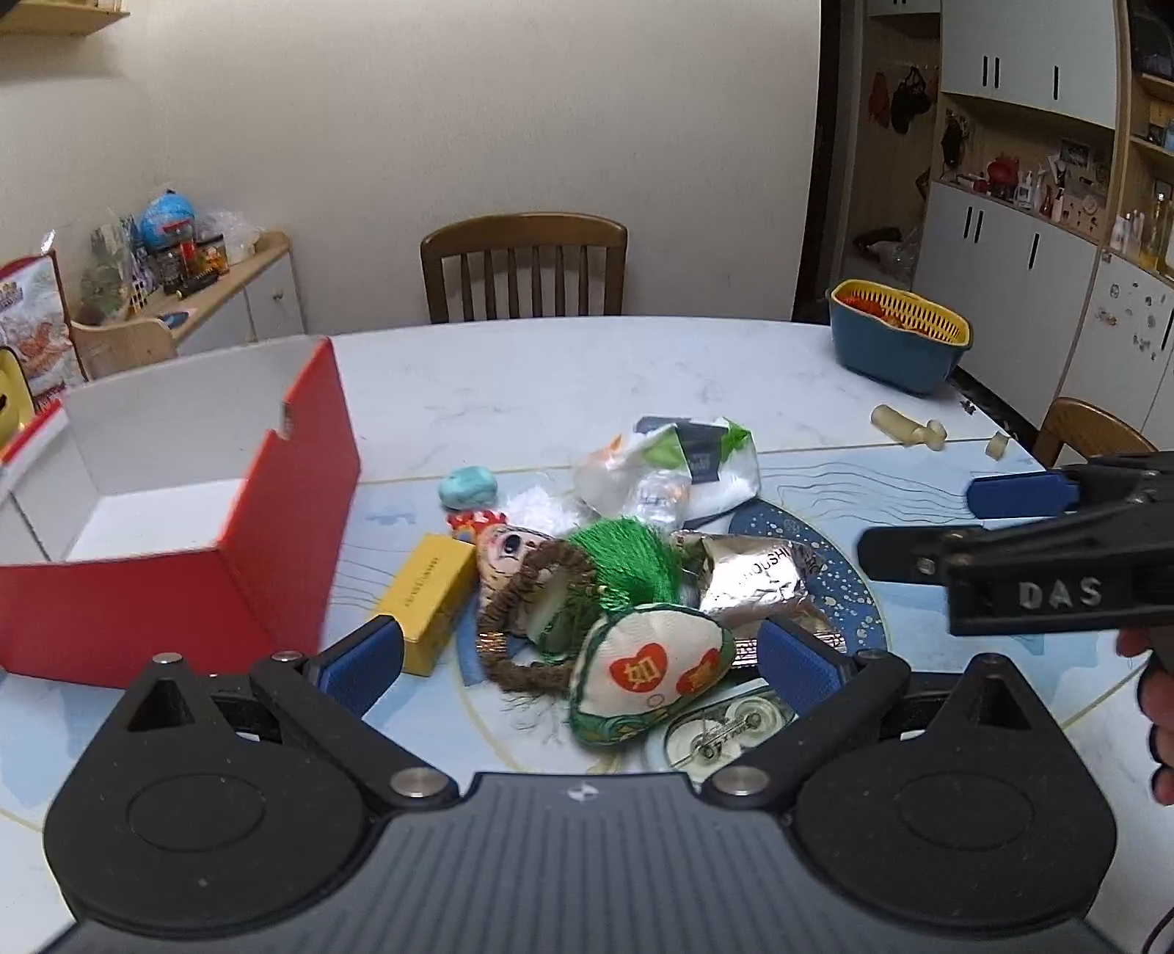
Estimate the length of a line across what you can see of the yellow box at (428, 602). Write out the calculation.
Real span ≈ 3.7 cm
Edge pixels: (391, 583), (455, 617)
Span in the image = √((455 - 391)² + (617 - 583)²) = 72 px
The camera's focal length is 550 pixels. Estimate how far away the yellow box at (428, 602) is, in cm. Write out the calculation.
Depth = focal length × real span / span in the image = 550 × 3.7 / 72 = 28.3 cm
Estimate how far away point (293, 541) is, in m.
0.25
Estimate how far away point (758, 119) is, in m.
1.06
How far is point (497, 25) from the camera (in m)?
0.85
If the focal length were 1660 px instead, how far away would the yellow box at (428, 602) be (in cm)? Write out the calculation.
Depth = focal length × real span / span in the image = 1660 × 3.7 / 72 = 85.3 cm
